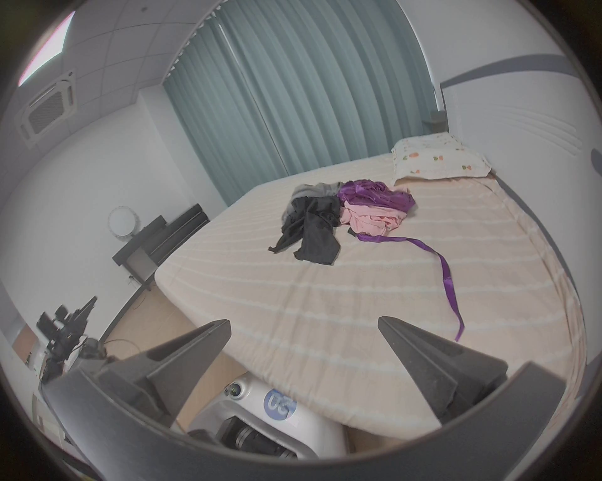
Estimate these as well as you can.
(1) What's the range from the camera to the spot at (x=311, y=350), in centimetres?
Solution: 27.0 centimetres
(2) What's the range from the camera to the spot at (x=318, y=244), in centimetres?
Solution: 48.8 centimetres
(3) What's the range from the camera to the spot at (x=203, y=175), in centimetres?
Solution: 253.8 centimetres
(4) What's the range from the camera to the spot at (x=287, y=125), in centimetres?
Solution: 154.3 centimetres
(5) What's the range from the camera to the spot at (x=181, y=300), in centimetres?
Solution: 57.6 centimetres
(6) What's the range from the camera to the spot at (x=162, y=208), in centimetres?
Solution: 224.3 centimetres
